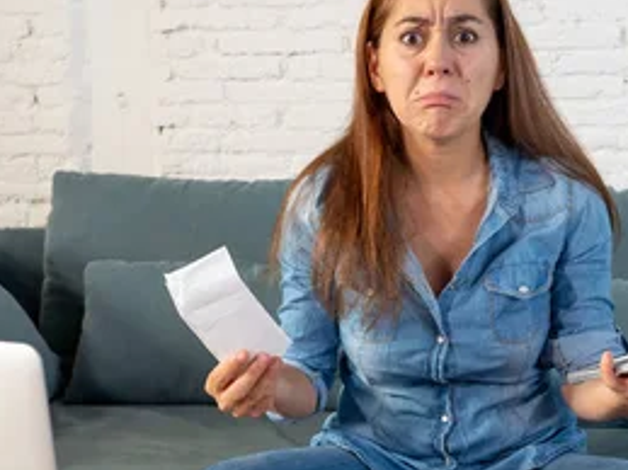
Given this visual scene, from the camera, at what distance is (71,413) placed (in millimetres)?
2435

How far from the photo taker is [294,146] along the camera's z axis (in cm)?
297

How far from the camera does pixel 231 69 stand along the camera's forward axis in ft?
9.78

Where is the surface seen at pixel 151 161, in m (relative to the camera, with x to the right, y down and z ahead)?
(-0.40, -0.18, 3.06)

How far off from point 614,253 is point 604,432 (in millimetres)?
411

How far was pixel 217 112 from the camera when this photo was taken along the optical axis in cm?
300

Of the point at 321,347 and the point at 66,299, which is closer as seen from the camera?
the point at 321,347

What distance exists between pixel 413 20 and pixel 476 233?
32cm

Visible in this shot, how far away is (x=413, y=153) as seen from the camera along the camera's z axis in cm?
184

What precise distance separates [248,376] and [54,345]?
133cm

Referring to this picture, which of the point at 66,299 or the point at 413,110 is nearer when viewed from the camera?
the point at 413,110

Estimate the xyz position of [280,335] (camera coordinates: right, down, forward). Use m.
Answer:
(-0.04, 0.12, 1.46)

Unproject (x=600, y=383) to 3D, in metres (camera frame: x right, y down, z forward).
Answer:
(0.39, 0.20, 1.62)

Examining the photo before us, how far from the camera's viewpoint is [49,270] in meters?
2.68

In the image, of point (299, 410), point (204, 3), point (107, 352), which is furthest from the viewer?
point (204, 3)

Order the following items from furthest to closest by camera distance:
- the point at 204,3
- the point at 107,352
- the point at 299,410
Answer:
1. the point at 204,3
2. the point at 107,352
3. the point at 299,410

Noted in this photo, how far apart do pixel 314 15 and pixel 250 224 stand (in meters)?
0.64

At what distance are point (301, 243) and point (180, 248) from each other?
802 millimetres

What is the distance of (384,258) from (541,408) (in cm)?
32

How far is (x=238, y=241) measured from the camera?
255cm

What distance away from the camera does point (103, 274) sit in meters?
2.51

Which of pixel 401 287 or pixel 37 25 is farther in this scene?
pixel 37 25

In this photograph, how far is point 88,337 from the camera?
2491 mm
